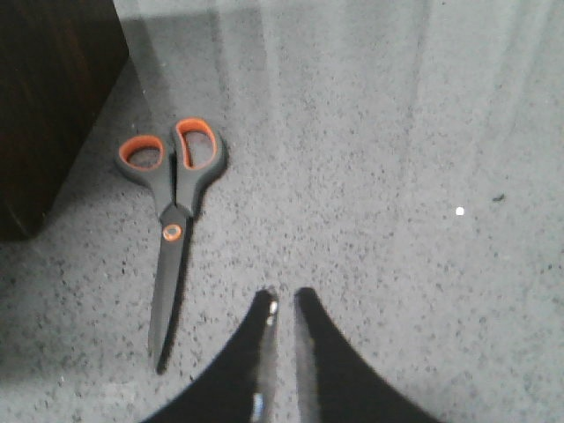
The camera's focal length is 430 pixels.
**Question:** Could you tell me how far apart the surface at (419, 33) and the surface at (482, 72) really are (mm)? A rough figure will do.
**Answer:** 98 mm.

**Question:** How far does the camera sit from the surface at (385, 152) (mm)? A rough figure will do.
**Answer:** 312 mm.

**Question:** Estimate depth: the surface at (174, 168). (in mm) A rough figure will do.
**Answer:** 303 mm.

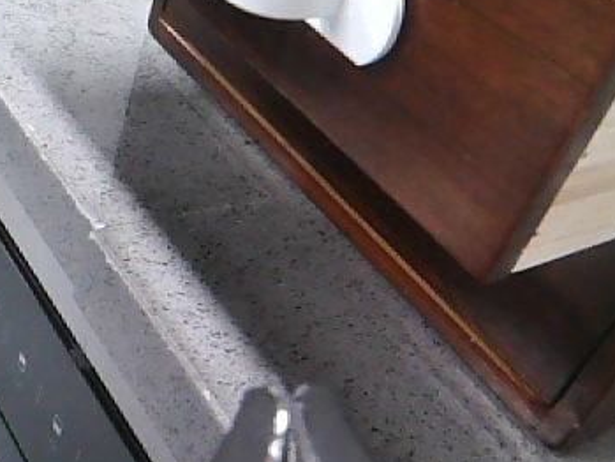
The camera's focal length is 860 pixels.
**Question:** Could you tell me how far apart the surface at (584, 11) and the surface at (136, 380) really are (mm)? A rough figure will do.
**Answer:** 229 mm.

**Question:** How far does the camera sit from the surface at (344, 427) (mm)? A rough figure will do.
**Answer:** 99 mm.

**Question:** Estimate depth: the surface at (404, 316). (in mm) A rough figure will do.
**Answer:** 387 mm.

